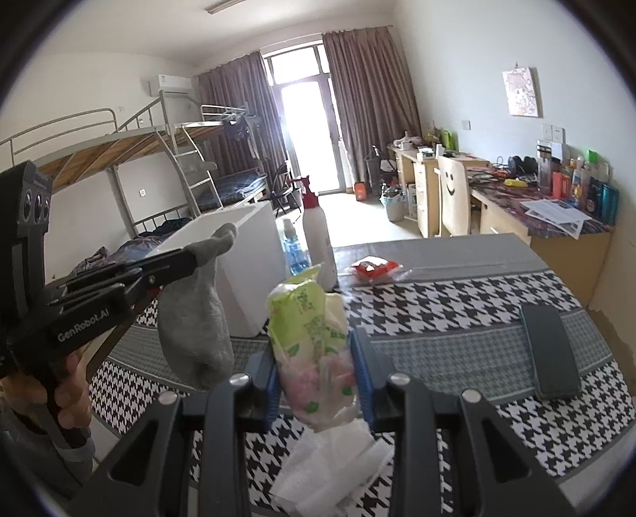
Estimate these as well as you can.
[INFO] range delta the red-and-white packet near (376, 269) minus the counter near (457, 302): 3.1 inches
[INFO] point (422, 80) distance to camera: 85.7 inches
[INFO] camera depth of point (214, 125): 86.7 inches
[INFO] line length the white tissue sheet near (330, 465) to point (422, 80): 139.1 inches
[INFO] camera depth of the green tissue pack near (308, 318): 4.1 inches
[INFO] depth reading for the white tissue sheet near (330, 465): 6.8 inches
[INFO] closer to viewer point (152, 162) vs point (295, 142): point (152, 162)
